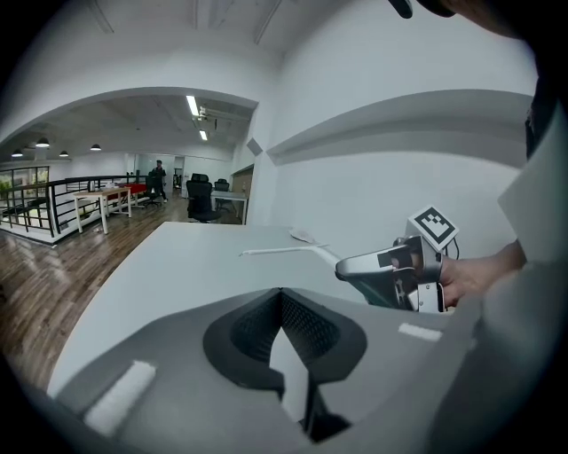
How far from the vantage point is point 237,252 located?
594 millimetres

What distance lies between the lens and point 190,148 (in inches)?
166.45

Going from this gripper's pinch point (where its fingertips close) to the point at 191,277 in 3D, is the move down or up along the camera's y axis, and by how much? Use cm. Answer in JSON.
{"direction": "down", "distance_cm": 11.7}

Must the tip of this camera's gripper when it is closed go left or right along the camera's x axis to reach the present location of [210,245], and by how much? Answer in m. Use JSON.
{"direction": "left", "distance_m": 0.354}

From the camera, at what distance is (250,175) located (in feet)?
9.363

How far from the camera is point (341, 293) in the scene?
0.417 metres

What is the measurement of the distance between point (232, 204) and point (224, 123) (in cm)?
305.9

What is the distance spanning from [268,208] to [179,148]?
17.418 feet

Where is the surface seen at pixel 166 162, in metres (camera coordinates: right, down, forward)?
(-4.564, -2.493, 4.070)

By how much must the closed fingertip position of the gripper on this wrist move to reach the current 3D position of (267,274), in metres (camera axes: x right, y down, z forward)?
(-0.058, 0.128, 0.364)

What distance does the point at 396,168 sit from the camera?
1.483 ft

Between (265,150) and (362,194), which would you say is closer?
(362,194)

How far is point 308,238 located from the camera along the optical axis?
899 millimetres

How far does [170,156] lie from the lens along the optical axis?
406.4cm

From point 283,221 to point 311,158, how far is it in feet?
2.154

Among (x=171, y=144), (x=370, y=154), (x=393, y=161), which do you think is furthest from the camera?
(x=171, y=144)

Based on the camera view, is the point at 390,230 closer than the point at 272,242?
Yes

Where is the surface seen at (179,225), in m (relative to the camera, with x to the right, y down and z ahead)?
(-0.662, 0.003, 0.753)

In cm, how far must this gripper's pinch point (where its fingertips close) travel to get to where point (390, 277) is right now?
14.6

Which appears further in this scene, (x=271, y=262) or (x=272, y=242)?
(x=272, y=242)

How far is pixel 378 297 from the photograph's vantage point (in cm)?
15.9

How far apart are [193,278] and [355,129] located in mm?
1043

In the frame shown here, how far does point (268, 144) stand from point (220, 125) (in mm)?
4094

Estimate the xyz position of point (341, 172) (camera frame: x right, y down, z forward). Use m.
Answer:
(0.360, -0.317, 0.733)

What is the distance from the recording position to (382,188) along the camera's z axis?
1.703 feet

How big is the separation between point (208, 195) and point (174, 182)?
3704mm

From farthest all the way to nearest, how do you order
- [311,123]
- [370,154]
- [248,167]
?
[248,167] → [311,123] → [370,154]
